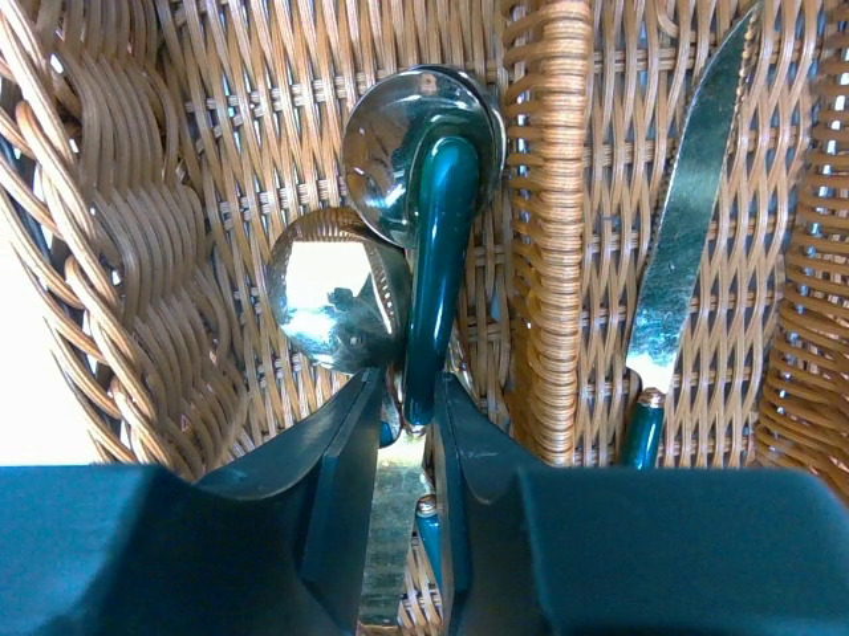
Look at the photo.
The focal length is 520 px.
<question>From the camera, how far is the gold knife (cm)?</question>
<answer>15.0 cm</answer>
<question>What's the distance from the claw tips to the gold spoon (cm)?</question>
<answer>6.4 cm</answer>
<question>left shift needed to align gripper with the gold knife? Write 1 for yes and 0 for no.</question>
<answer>0</answer>
